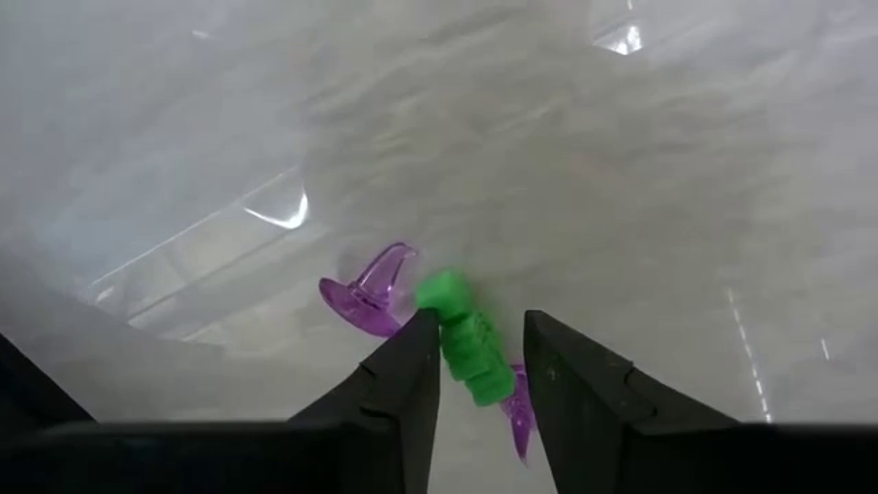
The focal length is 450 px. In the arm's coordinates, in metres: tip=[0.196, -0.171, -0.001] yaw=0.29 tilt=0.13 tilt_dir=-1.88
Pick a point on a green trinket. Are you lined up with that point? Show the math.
Green trinket: pixel (463, 345)
Spot straight below the gripper: (484, 328)
Error right in the picture ≈ -0.005 m
Error up in the picture ≈ 0.000 m
Picture right, in the arm's axes = (cos(yaw), sin(yaw)) = (cos(0.29), sin(0.29)) = (0.958, 0.286)
Picture up, in the arm's axes = (-sin(yaw), cos(yaw)) = (-0.286, 0.958)
Move = error right · picture right + error up · picture up = -0.005 · (0.958, 0.286) + 0.000 · (-0.286, 0.958) = (-0.005, -0.001) m
Target = tip + move = (0.196, -0.171) + (-0.005, -0.001) = (0.191, -0.172) m
Length of the move = √((-0.005)² + (-0.001)²) = 0.005 m
Lined up (within 0.02 m)? 0.005 < 0.02, so yes
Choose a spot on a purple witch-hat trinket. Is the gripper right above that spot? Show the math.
Purple witch-hat trinket: pixel (368, 291)
Spot straight below the gripper: (484, 328)
Error right in the picture ≈ -0.031 m
Error up in the picture ≈ 0.005 m
Picture right, in the arm's axes = (cos(yaw), sin(yaw)) = (cos(0.29), sin(0.29)) = (0.958, 0.286)
Picture up, in the arm's axes = (-sin(yaw), cos(yaw)) = (-0.286, 0.958)
Move = error right · picture right + error up · picture up = -0.031 · (0.958, 0.286) + 0.005 · (-0.286, 0.958) = (-0.031, -0.004) m
Target = tip + move = (0.196, -0.171) + (-0.031, -0.004) = (0.165, -0.175) m
Length of the move = √((-0.031)² + (-0.004)²) = 0.031 m
Lined up (within 0.02 m)? 0.031 ≥ 0.02, so no
